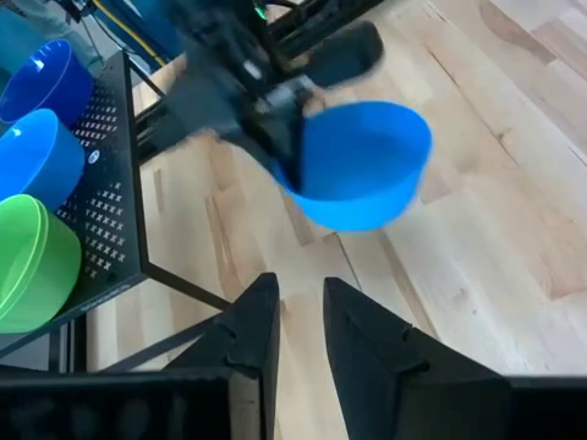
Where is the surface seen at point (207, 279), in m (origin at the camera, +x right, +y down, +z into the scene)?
(-0.102, 0.070, 0.462)

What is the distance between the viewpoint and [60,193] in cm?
36.9

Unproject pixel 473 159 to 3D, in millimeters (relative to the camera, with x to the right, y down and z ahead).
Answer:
(172, -58, 390)

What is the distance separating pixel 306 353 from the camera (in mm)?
377

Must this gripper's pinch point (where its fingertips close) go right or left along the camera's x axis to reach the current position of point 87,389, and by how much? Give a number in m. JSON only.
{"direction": "left", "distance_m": 0.021}

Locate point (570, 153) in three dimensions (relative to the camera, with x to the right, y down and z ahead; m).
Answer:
(0.239, -0.058, 0.357)

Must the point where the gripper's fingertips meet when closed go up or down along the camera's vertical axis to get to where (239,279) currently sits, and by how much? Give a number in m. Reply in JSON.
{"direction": "down", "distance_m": 0.047}

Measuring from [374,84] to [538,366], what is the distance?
0.333 meters

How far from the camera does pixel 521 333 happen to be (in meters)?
0.316

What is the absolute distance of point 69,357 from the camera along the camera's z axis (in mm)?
474

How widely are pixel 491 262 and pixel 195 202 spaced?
1.153ft

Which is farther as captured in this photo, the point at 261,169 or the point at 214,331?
the point at 261,169

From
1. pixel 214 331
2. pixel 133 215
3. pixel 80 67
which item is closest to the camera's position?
pixel 214 331

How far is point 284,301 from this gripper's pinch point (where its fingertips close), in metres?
0.306

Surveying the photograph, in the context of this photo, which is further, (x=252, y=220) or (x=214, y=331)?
(x=252, y=220)

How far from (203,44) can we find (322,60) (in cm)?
8.1

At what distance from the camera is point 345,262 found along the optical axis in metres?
0.400

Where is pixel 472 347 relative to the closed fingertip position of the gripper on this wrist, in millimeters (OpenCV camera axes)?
(140, 82, 215)

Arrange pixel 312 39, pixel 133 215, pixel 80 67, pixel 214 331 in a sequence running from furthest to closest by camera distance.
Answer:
pixel 312 39, pixel 80 67, pixel 133 215, pixel 214 331

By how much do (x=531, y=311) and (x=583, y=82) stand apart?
22.1 cm

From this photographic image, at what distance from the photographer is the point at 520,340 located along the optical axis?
1.030 ft

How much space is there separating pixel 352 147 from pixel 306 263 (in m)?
0.141

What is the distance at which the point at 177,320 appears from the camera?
1.489ft

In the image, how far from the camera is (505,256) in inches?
13.53

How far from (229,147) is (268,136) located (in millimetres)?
246

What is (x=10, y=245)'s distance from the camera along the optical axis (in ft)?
1.155

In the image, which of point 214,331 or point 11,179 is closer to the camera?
point 214,331
